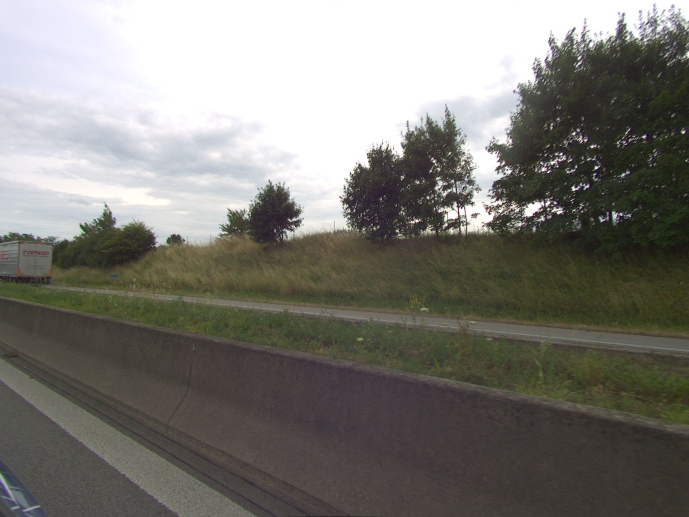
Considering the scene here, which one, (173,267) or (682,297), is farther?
(173,267)

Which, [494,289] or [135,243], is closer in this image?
[494,289]

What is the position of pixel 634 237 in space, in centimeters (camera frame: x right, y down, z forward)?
(1279, -92, 1919)

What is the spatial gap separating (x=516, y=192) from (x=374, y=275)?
896 cm

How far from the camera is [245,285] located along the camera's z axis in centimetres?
3123

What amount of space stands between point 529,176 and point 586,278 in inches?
235

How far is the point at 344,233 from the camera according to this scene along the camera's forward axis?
109 ft

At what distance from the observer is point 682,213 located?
16.0 meters

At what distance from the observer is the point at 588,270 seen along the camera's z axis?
1901cm

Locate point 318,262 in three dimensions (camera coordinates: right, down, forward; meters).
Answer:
(-1.83, 0.27, 29.94)

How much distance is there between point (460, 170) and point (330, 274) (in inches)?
396

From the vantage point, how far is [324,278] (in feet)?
89.8

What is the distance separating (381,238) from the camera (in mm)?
27766

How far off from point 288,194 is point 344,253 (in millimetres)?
8051

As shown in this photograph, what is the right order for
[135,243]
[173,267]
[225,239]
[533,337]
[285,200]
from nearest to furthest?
[533,337], [285,200], [173,267], [225,239], [135,243]

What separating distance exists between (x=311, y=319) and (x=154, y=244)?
147 feet

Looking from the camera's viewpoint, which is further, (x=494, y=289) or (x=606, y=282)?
(x=494, y=289)

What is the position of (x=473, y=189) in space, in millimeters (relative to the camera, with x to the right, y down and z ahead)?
(7288, -3807, 24500)

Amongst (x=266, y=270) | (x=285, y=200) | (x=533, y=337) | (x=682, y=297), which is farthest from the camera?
(x=285, y=200)

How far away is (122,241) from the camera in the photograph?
51404 mm

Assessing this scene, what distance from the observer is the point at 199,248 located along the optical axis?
146ft

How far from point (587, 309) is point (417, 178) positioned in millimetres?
12557

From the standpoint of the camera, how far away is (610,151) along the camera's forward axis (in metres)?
19.0
